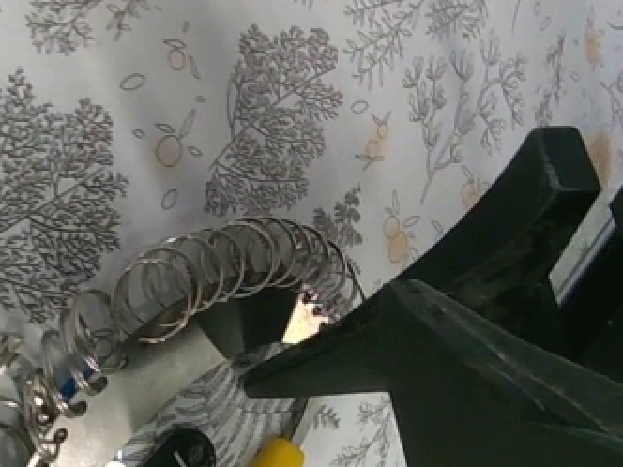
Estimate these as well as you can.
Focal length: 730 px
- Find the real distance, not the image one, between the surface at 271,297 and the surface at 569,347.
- 8.9 cm
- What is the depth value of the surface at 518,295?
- 20.3 cm
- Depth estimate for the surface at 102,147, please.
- 18.5 cm
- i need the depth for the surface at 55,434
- 18.5 cm
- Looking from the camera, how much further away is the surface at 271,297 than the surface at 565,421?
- 15.6 cm
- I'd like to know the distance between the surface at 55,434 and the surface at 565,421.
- 14.2 cm
